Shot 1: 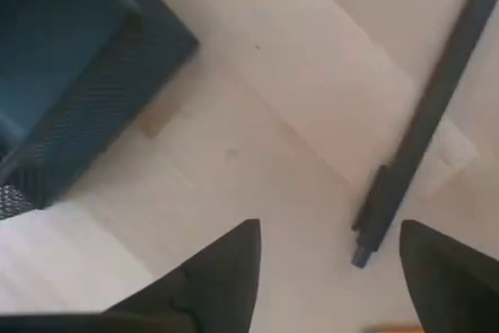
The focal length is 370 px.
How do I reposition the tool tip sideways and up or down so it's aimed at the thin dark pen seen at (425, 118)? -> 0.036 m right; 0.026 m up.
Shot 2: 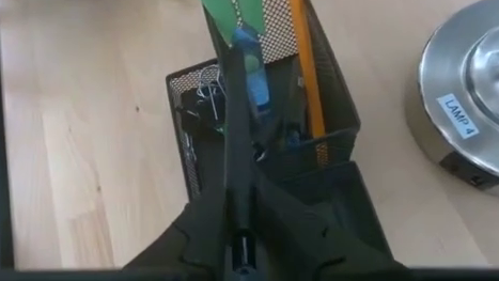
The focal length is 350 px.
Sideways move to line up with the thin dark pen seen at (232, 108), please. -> 0.004 m left.
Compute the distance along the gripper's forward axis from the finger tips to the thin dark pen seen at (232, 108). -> About 0.035 m.
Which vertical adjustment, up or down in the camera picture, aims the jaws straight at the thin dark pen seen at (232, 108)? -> Up.
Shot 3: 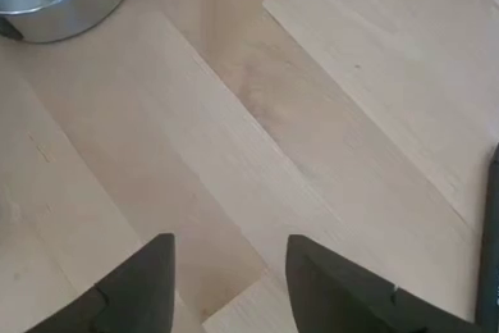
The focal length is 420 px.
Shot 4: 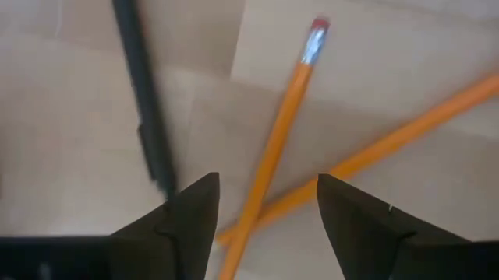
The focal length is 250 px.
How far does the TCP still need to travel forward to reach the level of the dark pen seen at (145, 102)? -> About 0.027 m.
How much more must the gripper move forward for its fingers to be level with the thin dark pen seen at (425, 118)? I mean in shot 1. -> About 0.046 m.
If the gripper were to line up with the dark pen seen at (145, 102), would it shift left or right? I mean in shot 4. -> Left.
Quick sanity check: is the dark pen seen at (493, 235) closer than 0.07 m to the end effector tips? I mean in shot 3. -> No.
